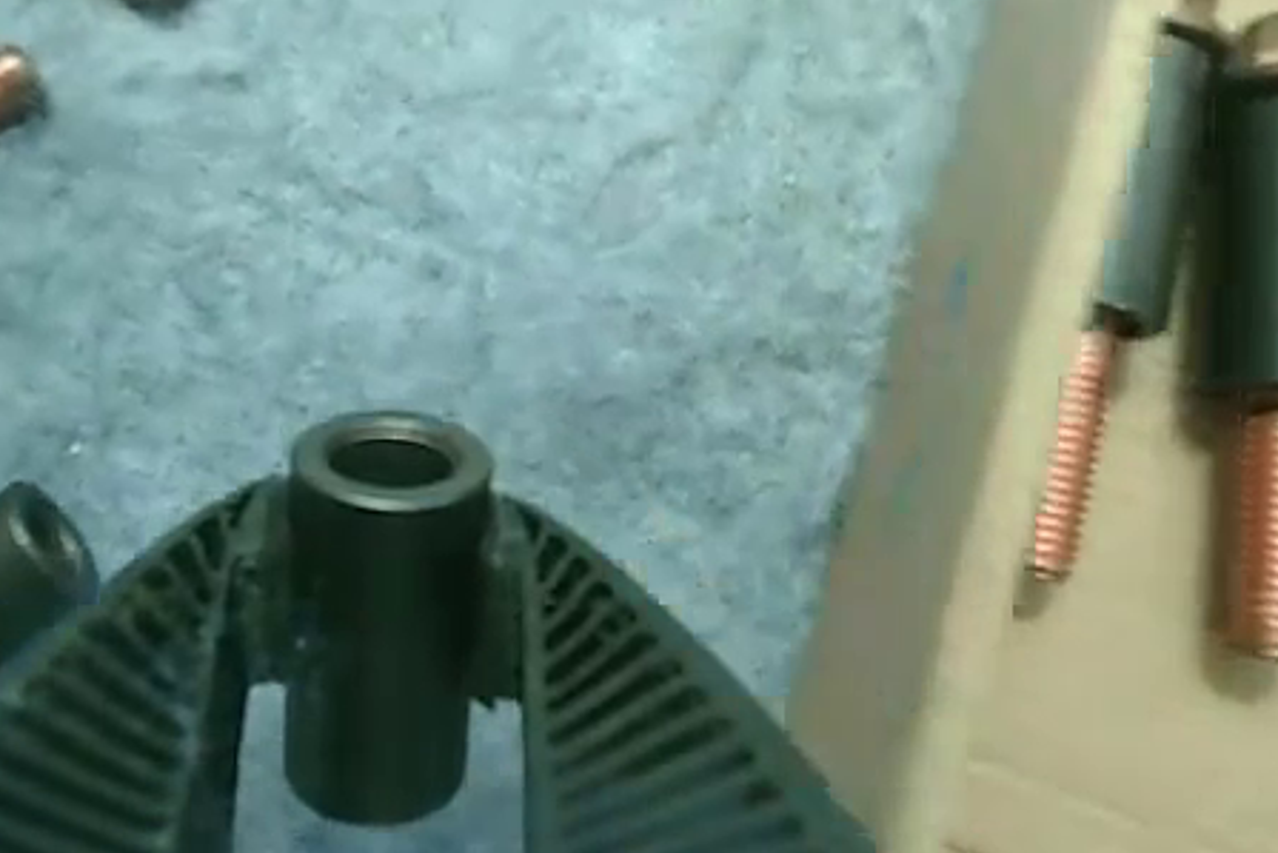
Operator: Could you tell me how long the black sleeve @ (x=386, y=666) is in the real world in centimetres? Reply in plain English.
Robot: Around 3.9cm, longest side.
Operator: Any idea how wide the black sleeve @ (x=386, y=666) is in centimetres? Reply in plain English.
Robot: Maybe 1.8cm.
